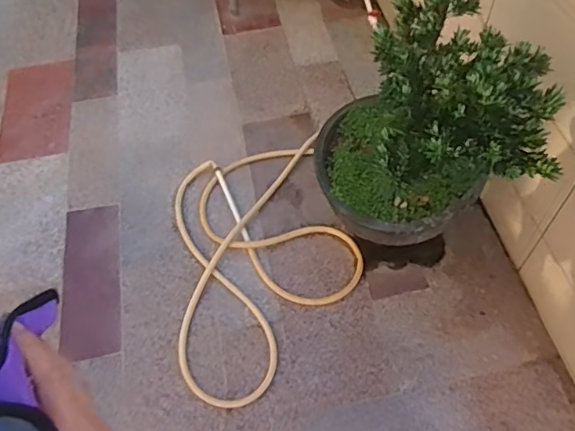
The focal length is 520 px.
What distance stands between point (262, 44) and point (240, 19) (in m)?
0.224

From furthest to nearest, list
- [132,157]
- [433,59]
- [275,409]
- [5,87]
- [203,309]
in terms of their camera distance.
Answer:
[5,87]
[132,157]
[203,309]
[275,409]
[433,59]

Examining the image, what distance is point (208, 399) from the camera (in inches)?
59.69

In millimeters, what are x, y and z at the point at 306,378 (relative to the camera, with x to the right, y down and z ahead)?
(57, 484, 1547)

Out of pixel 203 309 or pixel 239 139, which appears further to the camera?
pixel 239 139

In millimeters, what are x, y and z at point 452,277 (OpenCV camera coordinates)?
(545, 206, 1724)

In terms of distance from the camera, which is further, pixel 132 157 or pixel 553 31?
pixel 132 157

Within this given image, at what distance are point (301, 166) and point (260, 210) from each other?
264mm

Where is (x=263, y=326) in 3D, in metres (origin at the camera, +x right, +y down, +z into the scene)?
(-0.075, 0.348, 1.640)

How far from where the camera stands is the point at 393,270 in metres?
1.744

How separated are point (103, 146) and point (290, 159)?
2.486 feet

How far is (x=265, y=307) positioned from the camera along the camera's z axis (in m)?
1.678

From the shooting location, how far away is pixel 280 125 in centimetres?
217.1

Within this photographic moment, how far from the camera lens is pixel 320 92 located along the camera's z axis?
2292 millimetres

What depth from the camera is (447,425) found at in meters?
1.460

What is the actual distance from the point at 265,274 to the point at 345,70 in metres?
1.091

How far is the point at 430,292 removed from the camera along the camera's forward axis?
169.6cm

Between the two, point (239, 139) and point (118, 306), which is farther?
point (239, 139)

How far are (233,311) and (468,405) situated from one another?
75.2 centimetres

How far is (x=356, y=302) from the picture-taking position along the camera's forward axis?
168.3cm

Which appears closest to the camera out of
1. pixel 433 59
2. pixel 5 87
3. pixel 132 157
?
pixel 433 59

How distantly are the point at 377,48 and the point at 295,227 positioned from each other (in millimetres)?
770

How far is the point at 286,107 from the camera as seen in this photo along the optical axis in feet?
7.321
